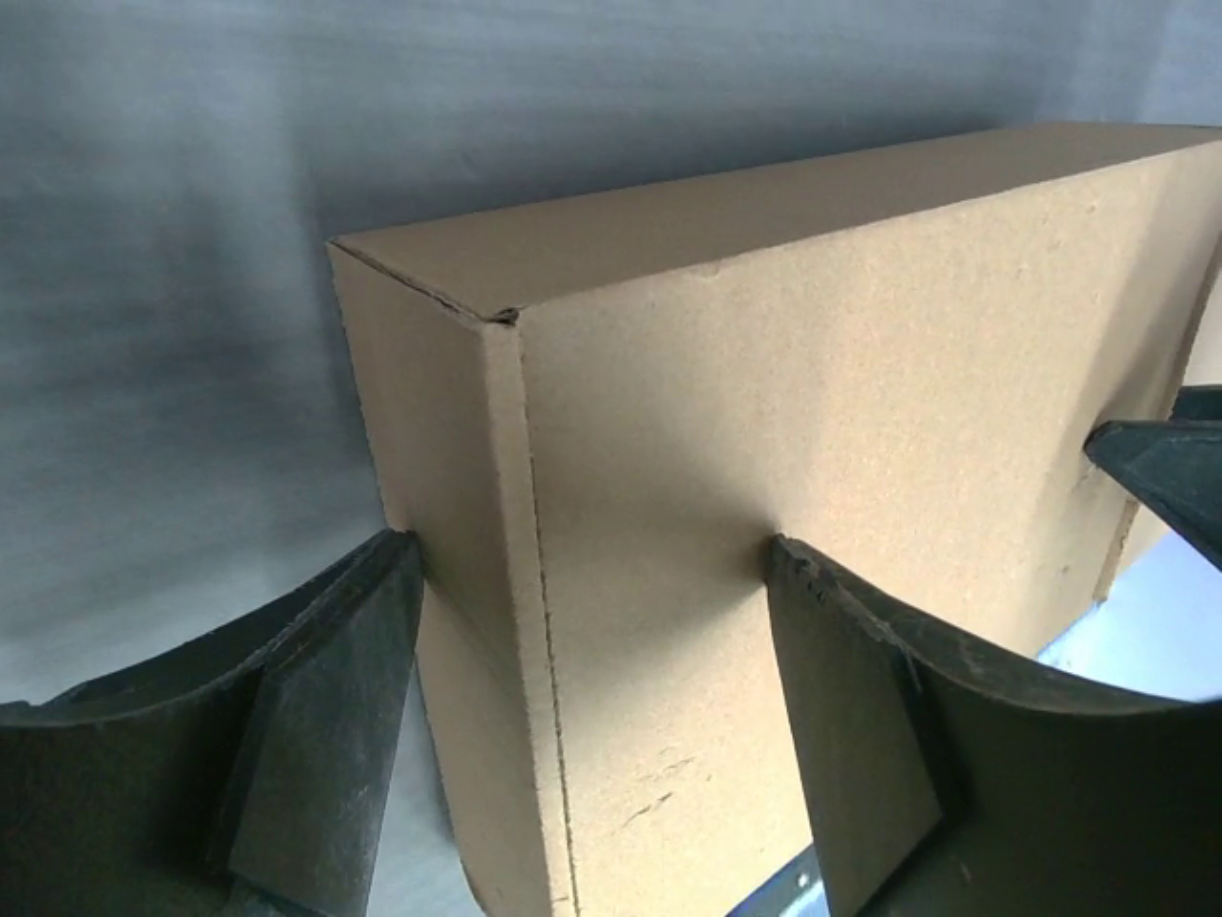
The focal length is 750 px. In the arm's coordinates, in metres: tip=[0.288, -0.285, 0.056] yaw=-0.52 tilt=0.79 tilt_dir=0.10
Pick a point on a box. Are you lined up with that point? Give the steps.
Box: pixel (863, 354)
Going straight down, the gripper lands at: (595, 554)
Offset right in the image ~ 0.045 m
Offset up in the image ~ 0.037 m
Image right, in the arm's axes = (cos(yaw), sin(yaw)) = (cos(-0.52), sin(-0.52)) = (0.868, -0.497)
Image up, in the arm's axes = (-sin(yaw), cos(yaw)) = (0.497, 0.868)
Move = offset right * image right + offset up * image up = 0.045 * (0.868, -0.497) + 0.037 * (0.497, 0.868) = (0.057, 0.010) m
Target = tip + move = (0.288, -0.285) + (0.057, 0.010) = (0.345, -0.275) m
Distance to move = sqrt(0.057**2 + 0.010**2) = 0.058 m
Lined up (within 0.02 m)? 0.058 >= 0.02, so no
